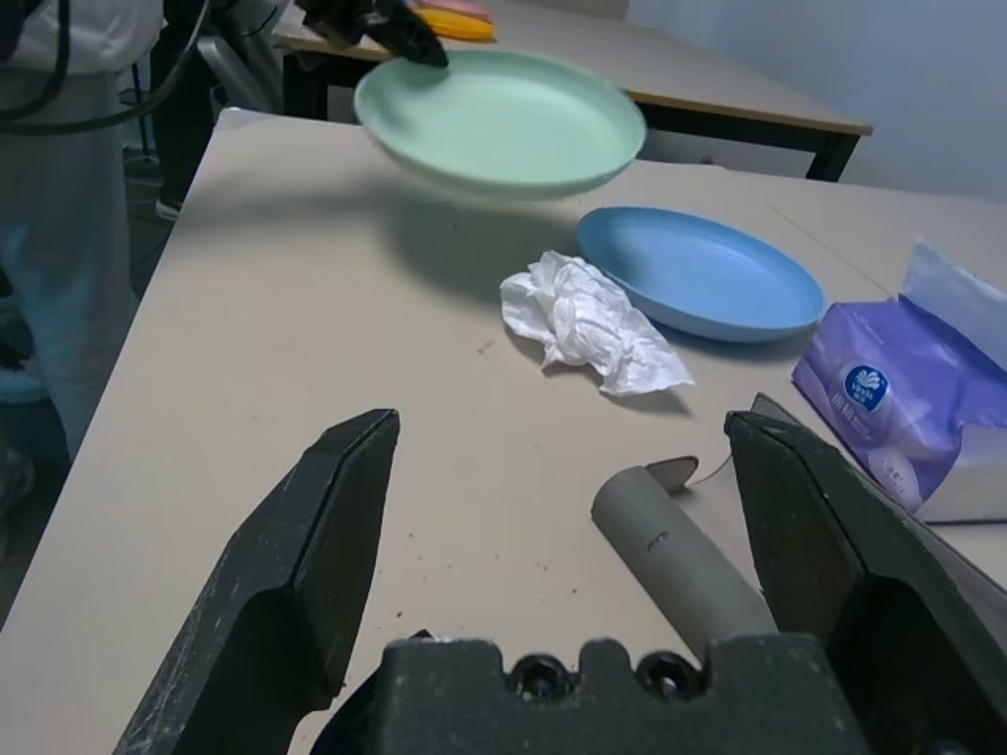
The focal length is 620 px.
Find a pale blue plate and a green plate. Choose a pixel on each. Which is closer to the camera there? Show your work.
Pale blue plate: at (700, 276), depth ≈ 48.2 cm
Green plate: at (505, 125), depth ≈ 43.0 cm
Comparison: 43.0 < 48.2
Answer: green plate
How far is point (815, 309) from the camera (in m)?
0.437
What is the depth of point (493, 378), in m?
0.330
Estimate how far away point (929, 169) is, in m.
1.537
